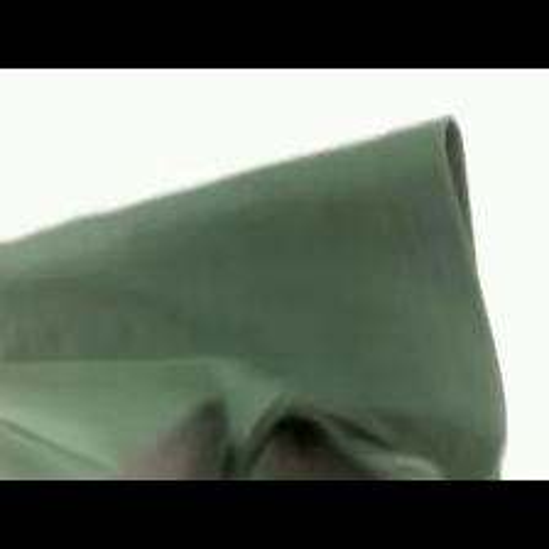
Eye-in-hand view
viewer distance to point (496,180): 17.9 centimetres
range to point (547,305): 18.1 centimetres
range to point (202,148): 24.9 centimetres
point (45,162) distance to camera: 32.0 centimetres
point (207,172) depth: 25.1 centimetres
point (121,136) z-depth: 27.9 centimetres
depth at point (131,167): 28.0 centimetres
